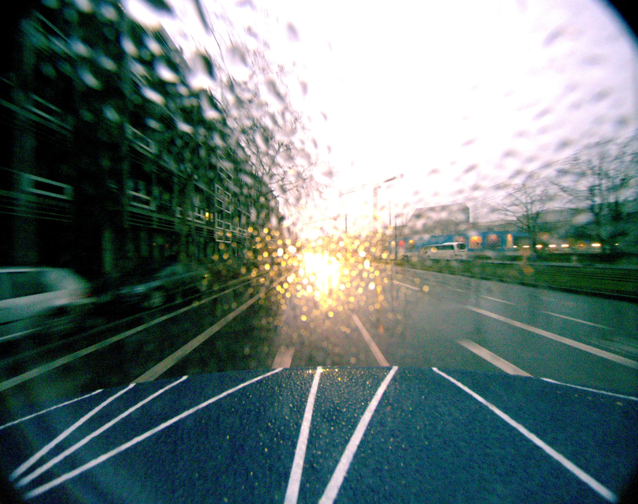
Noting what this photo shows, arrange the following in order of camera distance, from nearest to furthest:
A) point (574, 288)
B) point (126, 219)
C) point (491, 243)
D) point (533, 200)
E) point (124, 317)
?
1. point (124, 317)
2. point (574, 288)
3. point (126, 219)
4. point (533, 200)
5. point (491, 243)

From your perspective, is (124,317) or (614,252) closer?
(124,317)

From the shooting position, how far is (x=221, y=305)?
309 inches

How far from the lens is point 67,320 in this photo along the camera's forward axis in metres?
4.47

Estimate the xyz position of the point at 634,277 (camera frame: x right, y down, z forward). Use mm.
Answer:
(16079, 1173, 11472)

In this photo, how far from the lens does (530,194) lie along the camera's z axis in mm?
36327

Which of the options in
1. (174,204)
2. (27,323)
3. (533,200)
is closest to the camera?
(27,323)

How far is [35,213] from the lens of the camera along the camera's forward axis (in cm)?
1106

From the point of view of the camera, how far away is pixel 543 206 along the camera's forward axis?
31582mm

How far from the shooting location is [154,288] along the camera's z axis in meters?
6.82

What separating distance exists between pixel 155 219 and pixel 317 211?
45.2ft

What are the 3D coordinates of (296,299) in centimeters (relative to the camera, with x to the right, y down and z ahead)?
(-86, 166, 826)

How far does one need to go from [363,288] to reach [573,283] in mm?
9125

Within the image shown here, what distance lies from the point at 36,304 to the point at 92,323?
2307 mm

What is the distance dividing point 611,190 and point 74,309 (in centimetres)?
4426

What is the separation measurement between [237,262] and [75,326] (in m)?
32.3

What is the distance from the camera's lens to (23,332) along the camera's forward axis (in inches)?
149

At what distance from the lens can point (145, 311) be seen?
21.6ft

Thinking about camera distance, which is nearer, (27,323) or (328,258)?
(27,323)

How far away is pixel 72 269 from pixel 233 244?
21737mm

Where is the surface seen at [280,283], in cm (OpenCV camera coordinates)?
(-229, 167, 1298)

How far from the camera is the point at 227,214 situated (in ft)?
105

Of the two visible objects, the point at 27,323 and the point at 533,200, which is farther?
the point at 533,200
